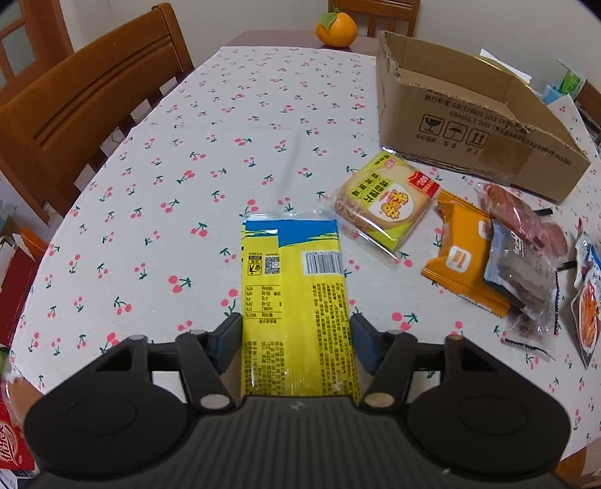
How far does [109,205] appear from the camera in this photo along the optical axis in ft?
0.703

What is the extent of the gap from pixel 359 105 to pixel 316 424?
0.336 meters

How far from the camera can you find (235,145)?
253mm

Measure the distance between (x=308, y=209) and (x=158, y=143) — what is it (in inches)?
7.40

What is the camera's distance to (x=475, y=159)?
0.727ft

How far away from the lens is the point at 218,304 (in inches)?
6.69

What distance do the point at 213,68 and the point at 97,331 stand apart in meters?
0.420

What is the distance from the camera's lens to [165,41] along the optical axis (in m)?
0.355

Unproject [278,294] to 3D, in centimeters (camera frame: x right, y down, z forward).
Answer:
(-1.0, 2.4, 15.9)

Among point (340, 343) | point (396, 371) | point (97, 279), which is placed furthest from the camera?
point (97, 279)

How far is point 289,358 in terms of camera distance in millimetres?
139

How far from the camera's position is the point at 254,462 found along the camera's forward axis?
41mm

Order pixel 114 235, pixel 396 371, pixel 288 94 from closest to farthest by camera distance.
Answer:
pixel 396 371, pixel 114 235, pixel 288 94

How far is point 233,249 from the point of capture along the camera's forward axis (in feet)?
0.627

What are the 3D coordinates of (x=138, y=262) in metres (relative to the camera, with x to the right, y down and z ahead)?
(-0.118, 0.007, 0.184)

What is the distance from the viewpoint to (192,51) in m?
1.109

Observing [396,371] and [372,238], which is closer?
[396,371]

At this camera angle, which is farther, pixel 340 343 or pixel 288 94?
pixel 288 94

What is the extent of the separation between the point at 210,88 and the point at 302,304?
332 millimetres

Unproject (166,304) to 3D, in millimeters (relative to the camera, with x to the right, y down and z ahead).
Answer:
(-86, 34, 169)

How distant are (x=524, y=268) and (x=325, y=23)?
1.667ft

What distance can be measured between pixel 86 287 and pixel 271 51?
1.548ft

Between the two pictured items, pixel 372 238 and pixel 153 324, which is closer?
pixel 153 324
